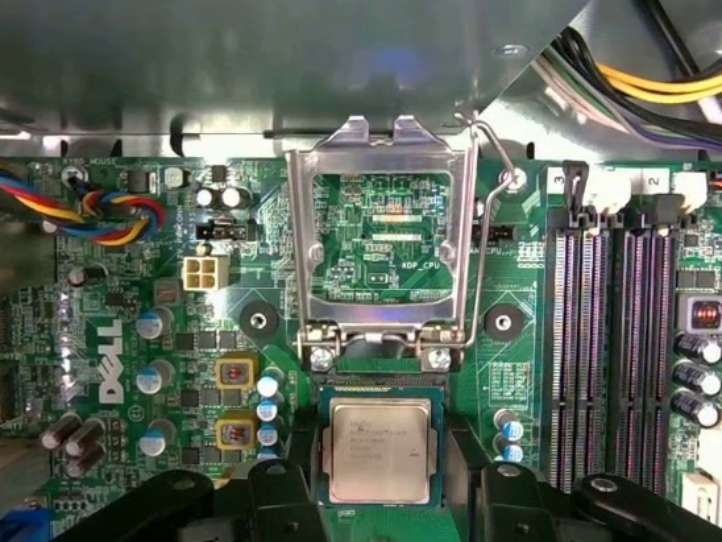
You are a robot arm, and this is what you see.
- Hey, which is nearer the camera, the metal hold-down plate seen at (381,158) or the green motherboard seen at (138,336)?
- the metal hold-down plate
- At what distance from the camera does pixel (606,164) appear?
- 0.16 m
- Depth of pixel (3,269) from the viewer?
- 0.14 m
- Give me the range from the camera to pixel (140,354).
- 0.16 m
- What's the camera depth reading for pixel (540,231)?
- 0.16 m
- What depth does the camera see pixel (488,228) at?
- 0.14 m
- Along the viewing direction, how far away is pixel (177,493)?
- 0.10 m
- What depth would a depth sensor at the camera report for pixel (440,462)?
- 0.15 m
